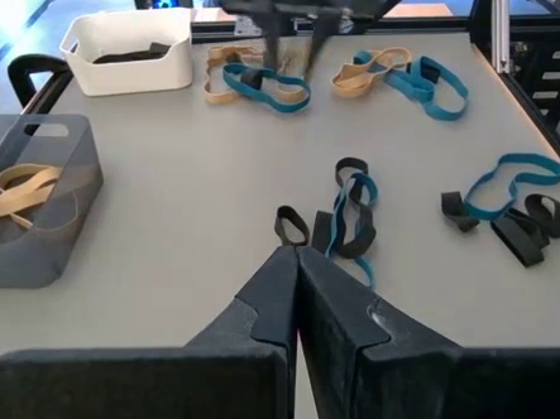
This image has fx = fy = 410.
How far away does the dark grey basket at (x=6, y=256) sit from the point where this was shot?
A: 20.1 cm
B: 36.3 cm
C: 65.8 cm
B
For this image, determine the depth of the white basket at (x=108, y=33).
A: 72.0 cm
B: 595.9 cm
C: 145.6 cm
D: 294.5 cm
A
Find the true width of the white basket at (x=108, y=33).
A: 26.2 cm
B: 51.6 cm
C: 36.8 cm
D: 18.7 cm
D
